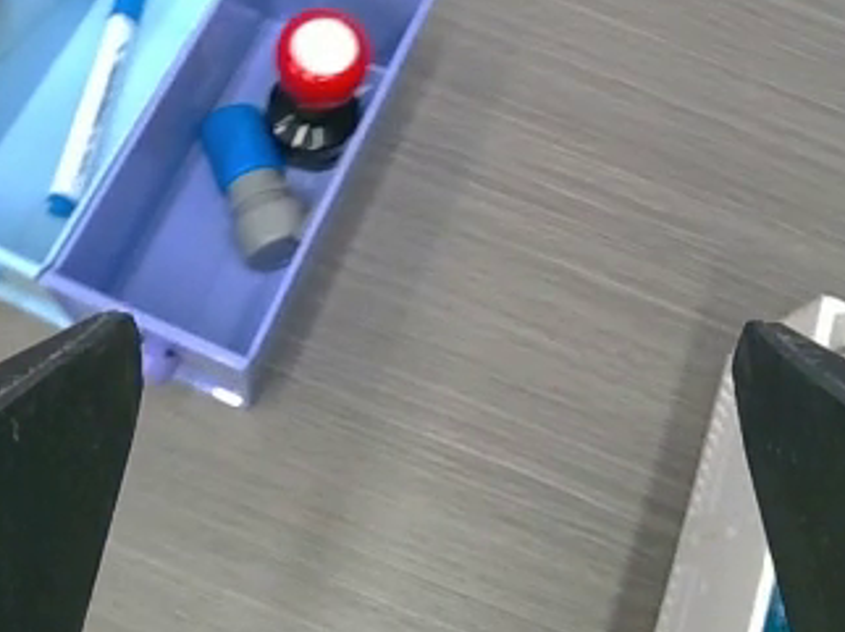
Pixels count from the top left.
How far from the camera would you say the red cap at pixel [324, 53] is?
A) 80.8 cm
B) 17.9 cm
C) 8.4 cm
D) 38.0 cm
D
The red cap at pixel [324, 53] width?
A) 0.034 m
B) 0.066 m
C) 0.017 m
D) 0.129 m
A
